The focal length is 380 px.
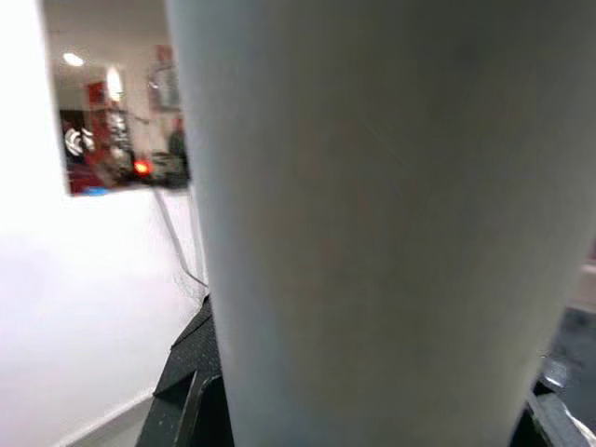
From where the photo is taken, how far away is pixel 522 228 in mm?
44

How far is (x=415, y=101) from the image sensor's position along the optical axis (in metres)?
0.04

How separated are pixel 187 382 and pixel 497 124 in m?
0.06

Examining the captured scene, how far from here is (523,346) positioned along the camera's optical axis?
5.3cm

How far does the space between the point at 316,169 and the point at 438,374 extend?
0.107 ft

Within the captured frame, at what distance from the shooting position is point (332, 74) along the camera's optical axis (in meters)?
0.04

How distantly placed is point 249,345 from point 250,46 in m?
0.04

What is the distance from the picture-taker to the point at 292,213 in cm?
4.5

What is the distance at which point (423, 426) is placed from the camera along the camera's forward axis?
55 millimetres

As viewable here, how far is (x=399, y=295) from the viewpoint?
0.05 metres

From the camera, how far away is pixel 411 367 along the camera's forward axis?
50 mm

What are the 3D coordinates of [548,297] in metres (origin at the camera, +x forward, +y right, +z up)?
(0.050, 0.033, -0.011)

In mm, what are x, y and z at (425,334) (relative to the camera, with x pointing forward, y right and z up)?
(48, 16, -15)

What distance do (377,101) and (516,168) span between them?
0.67 inches

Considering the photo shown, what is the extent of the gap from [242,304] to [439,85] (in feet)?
0.12

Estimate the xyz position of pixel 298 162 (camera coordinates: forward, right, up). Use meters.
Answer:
(0.043, 0.000, 0.006)

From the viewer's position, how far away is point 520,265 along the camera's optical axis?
0.05 metres
